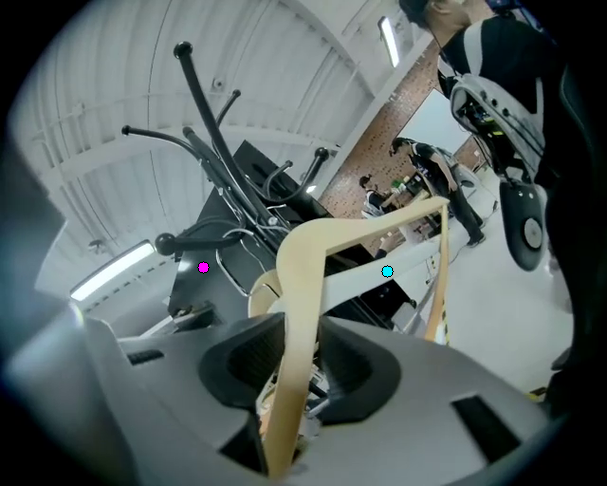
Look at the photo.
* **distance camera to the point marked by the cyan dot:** 0.13 m.
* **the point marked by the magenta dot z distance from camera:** 0.54 m.
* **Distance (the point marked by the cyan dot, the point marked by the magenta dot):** 0.66 m.
